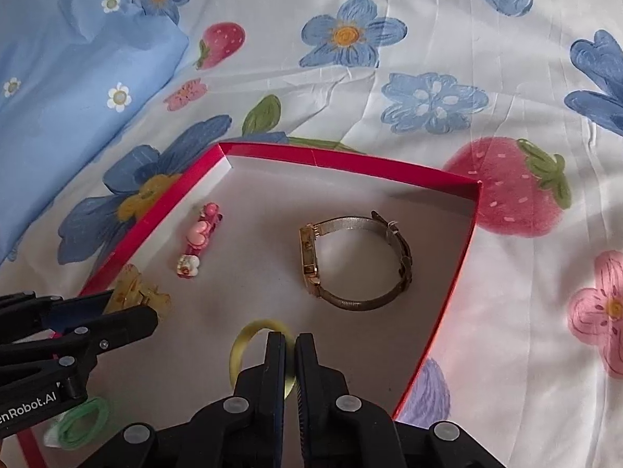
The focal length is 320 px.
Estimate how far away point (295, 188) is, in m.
0.23
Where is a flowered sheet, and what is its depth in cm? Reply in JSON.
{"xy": [511, 45], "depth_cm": 24.7}
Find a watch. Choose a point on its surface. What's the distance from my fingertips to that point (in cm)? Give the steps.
Where the fingertips would meet: at (287, 347), depth ≈ 12.9 cm
Watch: at (375, 224), depth ≈ 17.8 cm
Ahead = object depth − fingertip depth = 17.8 − 12.9 = 4.9 cm
Right of the fingertips ≈ 5.1 cm
Down from the fingertips ≈ -5.6 cm
Straight-line distance = √(ahead² + right² + down²) = √(4.9² + 5.1² + (-5.6)²) = 9.0 cm
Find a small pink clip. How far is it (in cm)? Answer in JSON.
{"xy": [199, 236], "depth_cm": 21.9}
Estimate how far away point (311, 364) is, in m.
0.10
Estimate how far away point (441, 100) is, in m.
0.27
